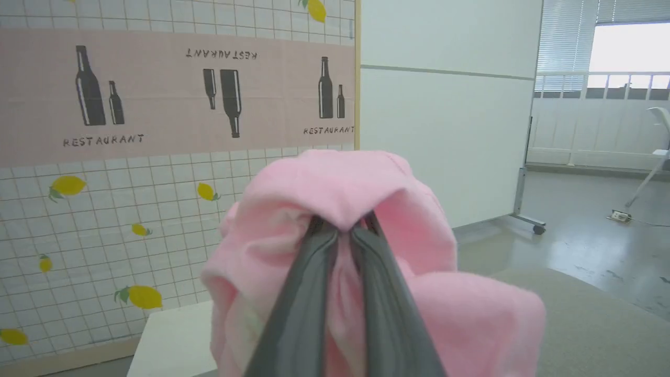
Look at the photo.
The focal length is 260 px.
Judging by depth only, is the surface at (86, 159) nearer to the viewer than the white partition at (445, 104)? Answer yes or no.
yes
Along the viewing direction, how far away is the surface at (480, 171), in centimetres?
136.5
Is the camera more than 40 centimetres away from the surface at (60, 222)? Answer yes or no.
yes
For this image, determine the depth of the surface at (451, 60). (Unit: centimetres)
115.0
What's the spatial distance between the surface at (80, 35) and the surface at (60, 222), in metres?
0.452
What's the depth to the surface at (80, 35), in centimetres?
54.8
